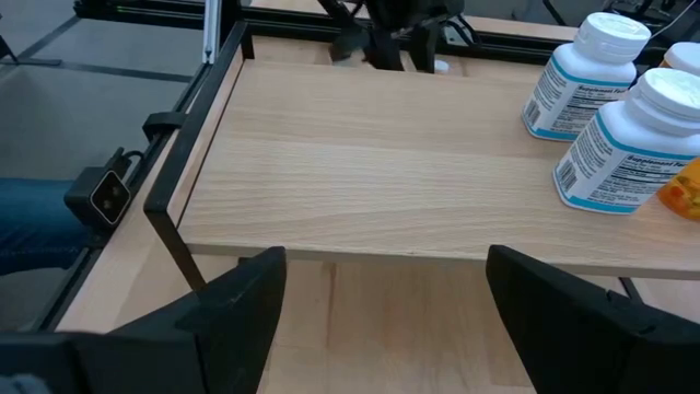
> Sliding the white bottle at x=588, y=74 straight sideways out of the frame, which way is the longer trip, right or left?
Left
> Would cropping away the left half of this picture keep the round white cap at x=614, y=37 in view?
Yes
> Want the round white cap at x=614, y=37 closer to the image centre? Push it from which side, left or right?
Right
> To protect a centred gripper from the white bottle at x=588, y=74, on which side should a bumper pad go, right or left?
Right
